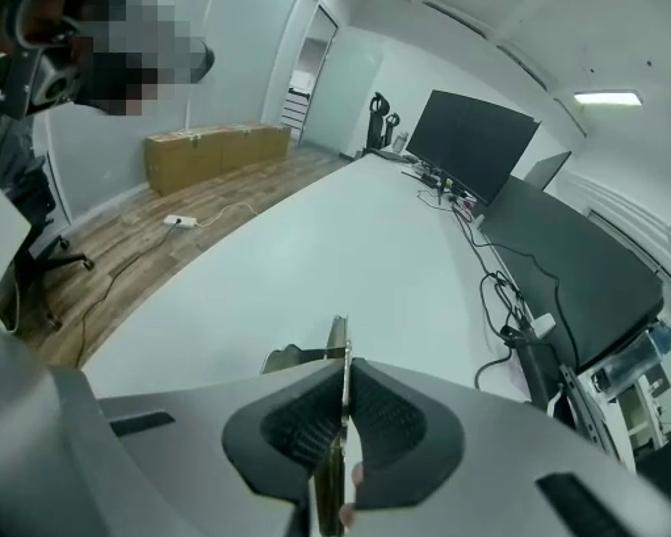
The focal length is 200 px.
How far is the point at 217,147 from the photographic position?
1625 millimetres

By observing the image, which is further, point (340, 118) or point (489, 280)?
point (340, 118)

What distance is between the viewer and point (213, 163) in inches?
66.47

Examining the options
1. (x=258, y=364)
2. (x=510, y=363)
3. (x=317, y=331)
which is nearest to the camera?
(x=258, y=364)

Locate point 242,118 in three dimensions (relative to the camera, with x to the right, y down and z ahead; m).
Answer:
(-1.268, -1.950, 2.132)

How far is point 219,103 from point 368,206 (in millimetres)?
2678

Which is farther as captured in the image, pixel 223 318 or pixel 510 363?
pixel 510 363

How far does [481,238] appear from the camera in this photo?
60.2 cm

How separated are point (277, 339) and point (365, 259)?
181 mm

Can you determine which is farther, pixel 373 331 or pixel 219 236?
pixel 219 236

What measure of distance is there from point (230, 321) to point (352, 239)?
22.4 centimetres

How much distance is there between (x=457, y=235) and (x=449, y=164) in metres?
0.415

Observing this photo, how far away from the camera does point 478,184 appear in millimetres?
602

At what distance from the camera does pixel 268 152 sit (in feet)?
7.984

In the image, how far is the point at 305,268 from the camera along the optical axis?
0.254 m

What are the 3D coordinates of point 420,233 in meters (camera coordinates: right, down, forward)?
(0.203, -0.085, 0.443)

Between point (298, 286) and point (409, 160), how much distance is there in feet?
5.126

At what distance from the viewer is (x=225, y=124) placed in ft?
6.648

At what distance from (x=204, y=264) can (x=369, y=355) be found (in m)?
0.206

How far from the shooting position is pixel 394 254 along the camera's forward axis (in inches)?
13.42

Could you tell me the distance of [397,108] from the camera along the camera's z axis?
2.818 metres

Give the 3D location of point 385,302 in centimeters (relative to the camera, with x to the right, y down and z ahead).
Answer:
(6.5, 4.5, 25.3)

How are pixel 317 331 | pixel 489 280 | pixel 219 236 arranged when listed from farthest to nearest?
pixel 219 236, pixel 489 280, pixel 317 331
